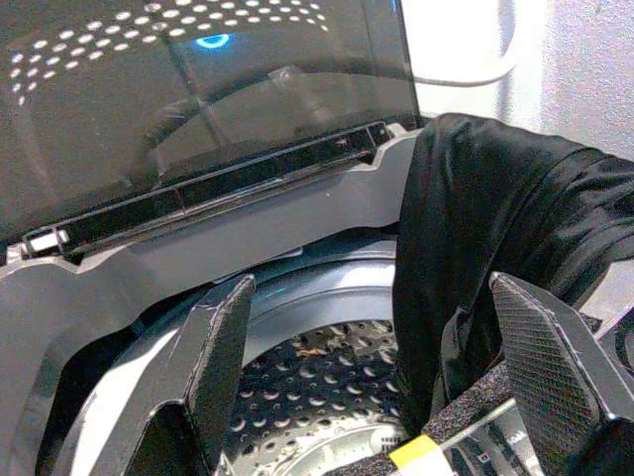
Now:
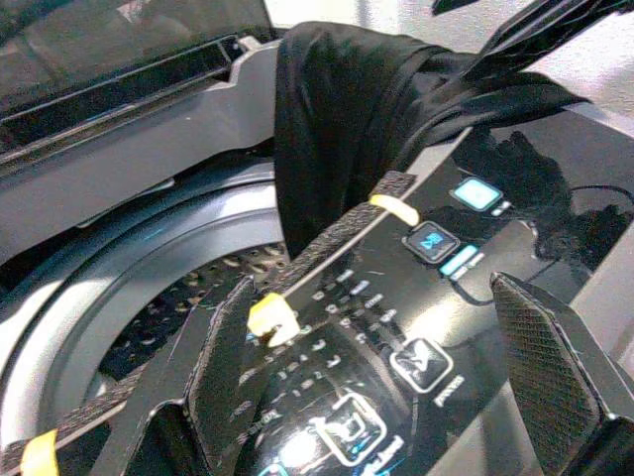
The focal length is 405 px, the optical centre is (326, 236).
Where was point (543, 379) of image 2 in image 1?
on the gripper
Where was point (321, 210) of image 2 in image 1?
[445, 302]
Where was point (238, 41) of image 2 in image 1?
[385, 127]
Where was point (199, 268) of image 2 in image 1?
[307, 332]
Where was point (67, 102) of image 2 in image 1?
[229, 173]
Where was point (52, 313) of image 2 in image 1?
hidden
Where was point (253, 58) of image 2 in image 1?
[398, 144]
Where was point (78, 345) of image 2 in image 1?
hidden
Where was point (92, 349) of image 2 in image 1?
hidden
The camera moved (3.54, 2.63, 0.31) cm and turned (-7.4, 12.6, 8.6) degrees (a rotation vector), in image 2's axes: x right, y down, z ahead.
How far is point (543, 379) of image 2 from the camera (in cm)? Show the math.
Match in image 1: it moves with the camera, so can't triangulate
Depth ≈ 8.3 cm
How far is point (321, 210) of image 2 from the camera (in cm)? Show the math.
Match in image 1: (445, 302)
Lens distortion: small
With the camera's turn undone = (445, 302) rotated by (7.4, -12.6, -8.6) degrees = (356, 236)
Disparity in x = 356 - 321 = 35 px
Pixels from centre = 356 - 326 = 30 px
Depth = (focal length * move right - pixels from centre * move ahead) / disparity = (405 * 3.54 - 30 * 0.31) / 35 = (1433.7 - 9.3) / 35 = 1424.4 / 35 = 40.7 cm
